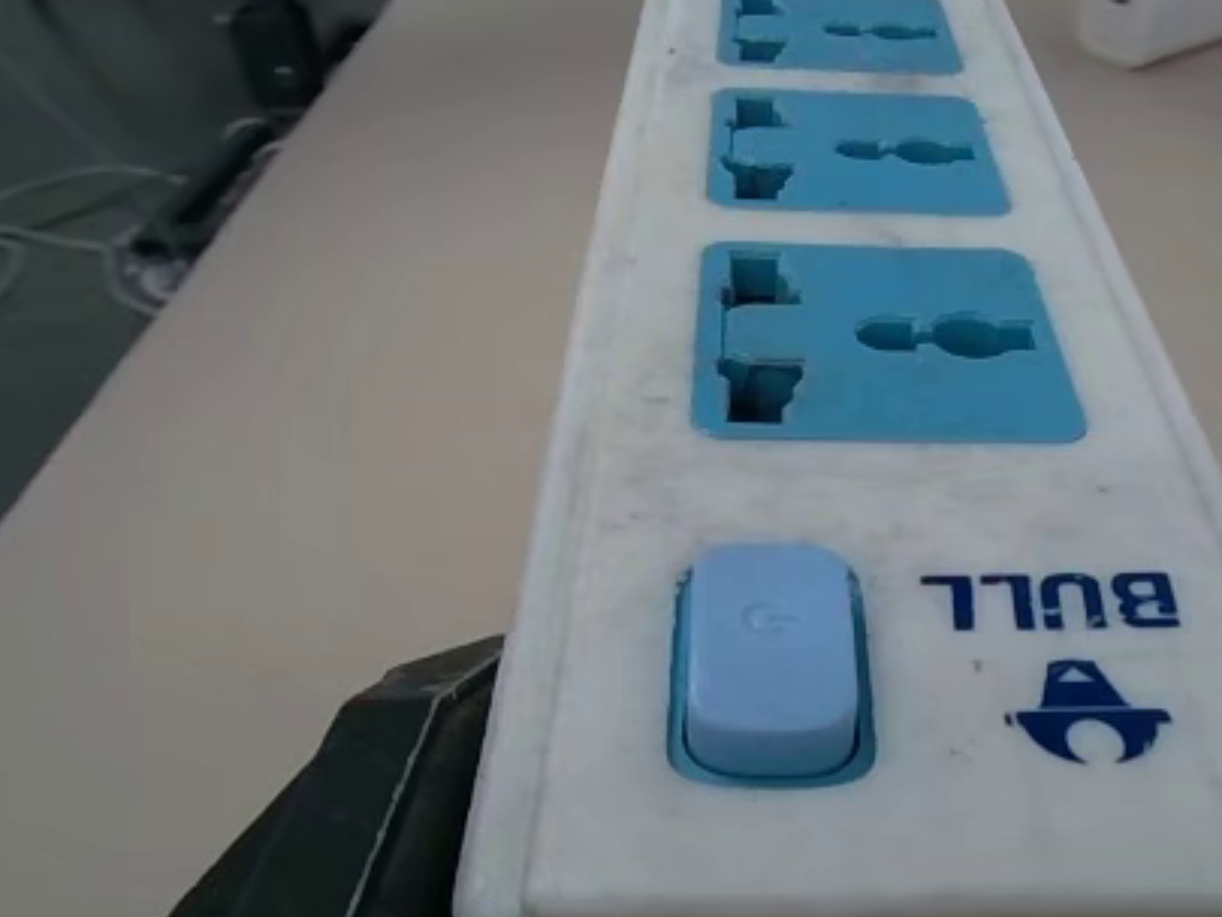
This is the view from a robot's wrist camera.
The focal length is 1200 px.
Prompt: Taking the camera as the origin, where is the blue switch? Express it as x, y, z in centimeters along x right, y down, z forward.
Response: (-0.1, 0.6, 6.8)

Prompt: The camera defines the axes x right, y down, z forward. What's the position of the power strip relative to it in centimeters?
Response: (0.7, 1.3, 6.6)

